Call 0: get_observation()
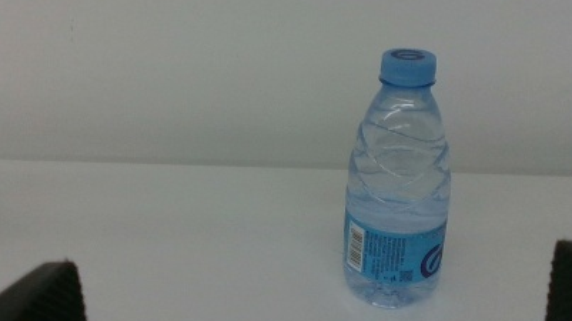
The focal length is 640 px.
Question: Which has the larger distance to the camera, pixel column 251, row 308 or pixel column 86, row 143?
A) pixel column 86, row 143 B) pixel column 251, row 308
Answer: A

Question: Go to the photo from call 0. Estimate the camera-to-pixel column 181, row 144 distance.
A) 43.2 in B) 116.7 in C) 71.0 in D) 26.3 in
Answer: D

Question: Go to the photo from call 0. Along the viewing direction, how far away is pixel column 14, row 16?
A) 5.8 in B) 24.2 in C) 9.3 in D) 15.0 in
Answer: B

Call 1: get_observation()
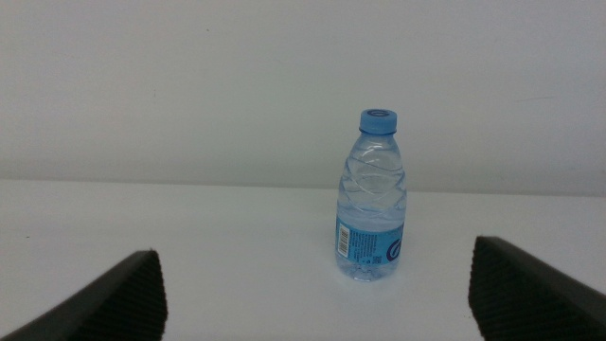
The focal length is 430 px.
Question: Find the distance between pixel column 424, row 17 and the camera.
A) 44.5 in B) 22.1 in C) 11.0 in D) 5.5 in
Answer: B

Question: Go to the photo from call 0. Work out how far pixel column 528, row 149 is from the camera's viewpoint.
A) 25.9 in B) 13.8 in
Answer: A

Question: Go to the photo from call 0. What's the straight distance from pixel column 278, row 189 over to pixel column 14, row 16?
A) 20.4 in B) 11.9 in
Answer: B

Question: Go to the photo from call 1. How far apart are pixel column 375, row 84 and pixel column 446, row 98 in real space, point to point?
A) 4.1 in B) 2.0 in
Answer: A

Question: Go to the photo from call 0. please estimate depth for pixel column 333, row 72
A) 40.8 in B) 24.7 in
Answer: B

